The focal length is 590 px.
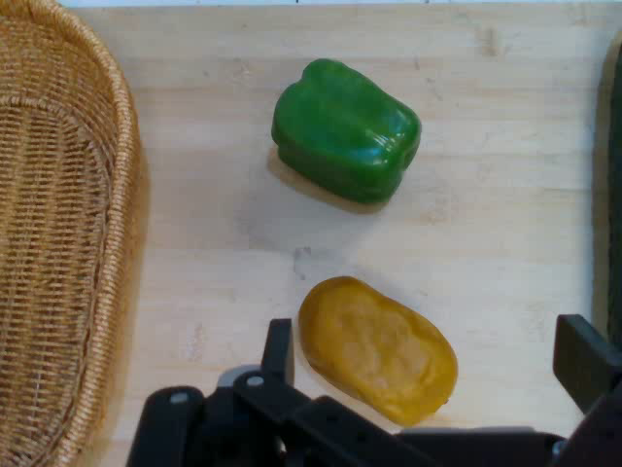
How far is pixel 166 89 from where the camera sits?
43.5cm

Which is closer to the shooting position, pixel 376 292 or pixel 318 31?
pixel 376 292

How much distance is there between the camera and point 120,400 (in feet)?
1.208

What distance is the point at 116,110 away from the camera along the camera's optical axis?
1.163ft

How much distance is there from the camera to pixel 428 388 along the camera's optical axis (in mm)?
300

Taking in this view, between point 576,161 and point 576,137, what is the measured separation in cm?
1.7

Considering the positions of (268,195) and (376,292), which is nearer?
(376,292)

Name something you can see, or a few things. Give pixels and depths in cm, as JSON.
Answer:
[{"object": "pepper", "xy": [345, 131], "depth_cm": 34.0}, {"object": "potato", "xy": [378, 349], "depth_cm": 30.8}]

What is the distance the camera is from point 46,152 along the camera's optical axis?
417mm

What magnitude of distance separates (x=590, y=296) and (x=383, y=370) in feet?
0.476

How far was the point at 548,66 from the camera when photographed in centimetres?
40.6

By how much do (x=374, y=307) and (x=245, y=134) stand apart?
6.66 inches

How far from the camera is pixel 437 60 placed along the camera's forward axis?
417mm

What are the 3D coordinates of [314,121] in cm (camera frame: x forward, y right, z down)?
(34.4, 0.2, -6.5)

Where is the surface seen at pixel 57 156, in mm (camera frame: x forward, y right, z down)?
(416, -178, -54)

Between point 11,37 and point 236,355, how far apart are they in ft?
0.876

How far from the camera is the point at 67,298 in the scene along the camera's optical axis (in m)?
0.384

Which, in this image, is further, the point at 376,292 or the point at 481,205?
the point at 481,205
